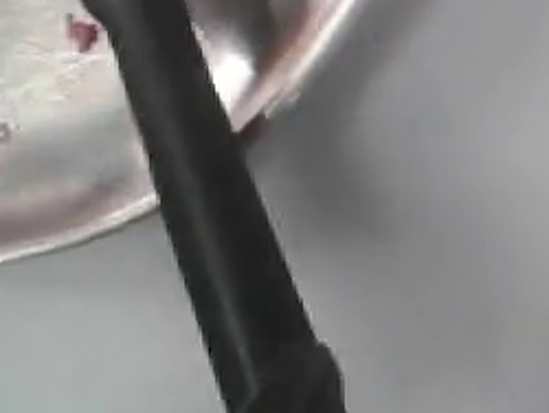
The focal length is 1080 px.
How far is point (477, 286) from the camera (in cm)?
23.5
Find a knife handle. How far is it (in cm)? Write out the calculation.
Location: (244, 295)
Endpoints: (153, 174), (237, 144)
Span in the image = √((237 − 153)² + (174 − 144)²) = 89 px
True span ≈ 1.6 cm
Depth = focal length × true span ÷ span in the image = 1080 × 1.6 ÷ 89 = 19.4 cm
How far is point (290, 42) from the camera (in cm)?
23.1
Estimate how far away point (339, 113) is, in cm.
23.7
